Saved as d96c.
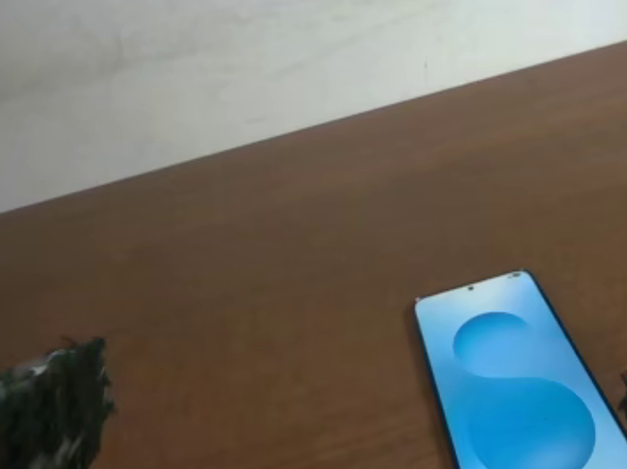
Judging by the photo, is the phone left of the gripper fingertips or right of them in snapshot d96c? right
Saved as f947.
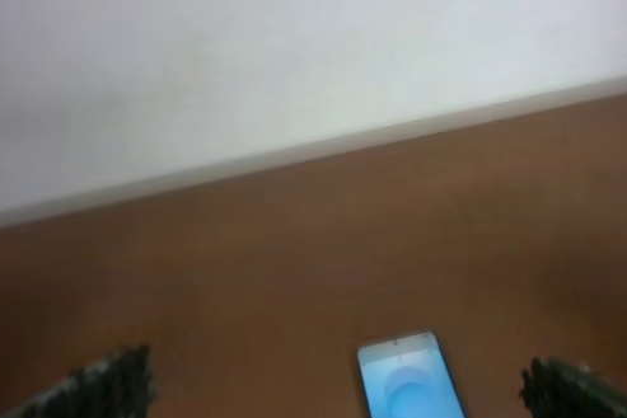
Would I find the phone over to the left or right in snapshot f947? right
